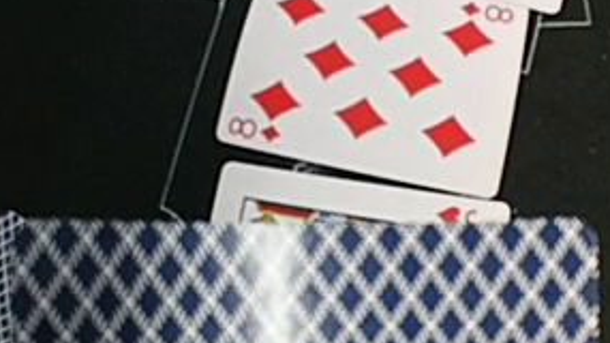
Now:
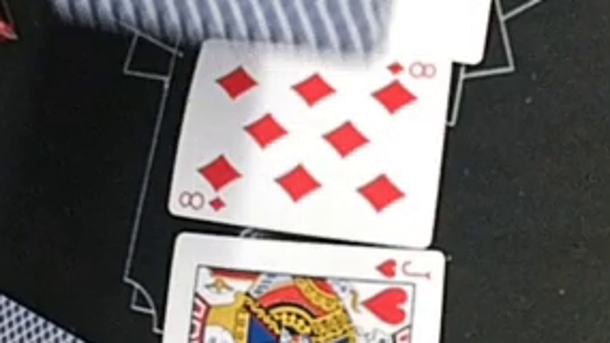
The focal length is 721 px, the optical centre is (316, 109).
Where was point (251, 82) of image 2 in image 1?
[316, 8]
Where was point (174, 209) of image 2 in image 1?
[222, 135]
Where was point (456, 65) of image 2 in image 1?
[534, 13]
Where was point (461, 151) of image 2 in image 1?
[534, 100]
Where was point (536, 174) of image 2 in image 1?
[607, 133]
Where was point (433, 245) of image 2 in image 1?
[499, 196]
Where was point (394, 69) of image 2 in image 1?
[470, 10]
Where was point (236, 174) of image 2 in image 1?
[294, 103]
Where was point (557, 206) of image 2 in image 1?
out of view
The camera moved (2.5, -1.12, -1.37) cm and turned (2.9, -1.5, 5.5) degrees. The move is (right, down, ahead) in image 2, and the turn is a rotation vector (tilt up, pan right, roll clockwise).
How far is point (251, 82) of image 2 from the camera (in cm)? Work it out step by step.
In image 1: (316, 8)
Lens distortion: small
Corrected for the turn = (316, 8) rotated by (-2.9, 1.5, -5.5) degrees = (327, 44)
Shift in x = 327 − 251 = 76 px
Pixels from centre = 327 − 316 = 11 px
Depth = (focal length × move right − pixels from centre × move ahead) / shift = (721 × 2.5 − 11 × (-1.37)) / 76 = (1802.5 − (-15.07)) / 76 = 1817.57 / 76 = 23.9 cm
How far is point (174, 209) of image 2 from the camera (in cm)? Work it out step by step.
In image 1: (222, 135)
Lens distortion: small
Corrected for the turn = (222, 135) rotated by (-2.9, 1.5, -5.5) degrees = (245, 179)
Shift in x = 245 − 174 = 71 px
Pixels from centre = 245 − 316 = -71 px
Depth = (focal length × move right − pixels from centre × move ahead) / shift = (721 × 2.5 − (-71) × (-1.37)) / 71 = (1802.5 − 97.27) / 71 = 1705.23 / 71 = 24.0 cm
